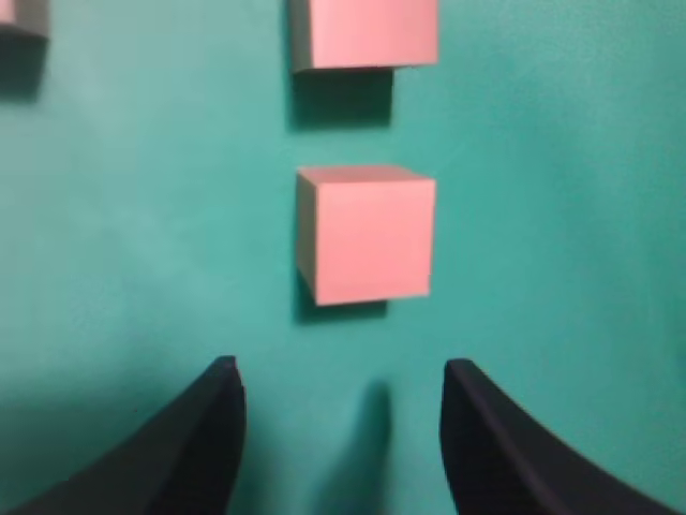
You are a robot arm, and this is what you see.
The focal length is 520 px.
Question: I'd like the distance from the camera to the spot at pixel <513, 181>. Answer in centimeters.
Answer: Roughly 17.2 centimeters.

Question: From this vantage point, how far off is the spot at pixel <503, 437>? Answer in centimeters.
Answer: Roughly 8.4 centimeters.

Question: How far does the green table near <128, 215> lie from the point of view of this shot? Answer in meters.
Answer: Roughly 0.145 meters.

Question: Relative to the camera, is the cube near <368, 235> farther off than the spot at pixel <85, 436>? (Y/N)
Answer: N.

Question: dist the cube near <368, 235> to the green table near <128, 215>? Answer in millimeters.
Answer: Roughly 67 millimeters.

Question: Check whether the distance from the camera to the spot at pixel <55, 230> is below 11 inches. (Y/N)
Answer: Y.

